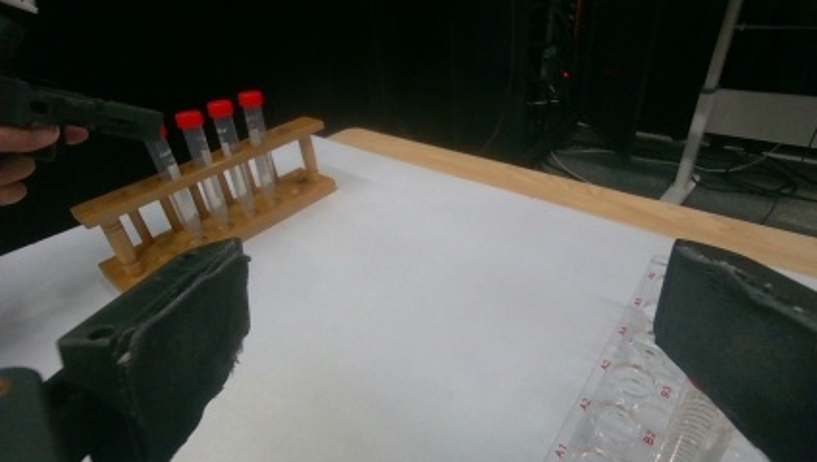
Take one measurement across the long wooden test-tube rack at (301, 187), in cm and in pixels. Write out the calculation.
True span ~ 21.5 cm
Opposite edges: (111, 243), (315, 161)
Span in pixels = sqrt((315 - 111)**2 + (243 - 161)**2) = 220 px
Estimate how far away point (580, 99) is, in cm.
200.5
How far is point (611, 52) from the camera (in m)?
1.647
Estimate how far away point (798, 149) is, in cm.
162.9
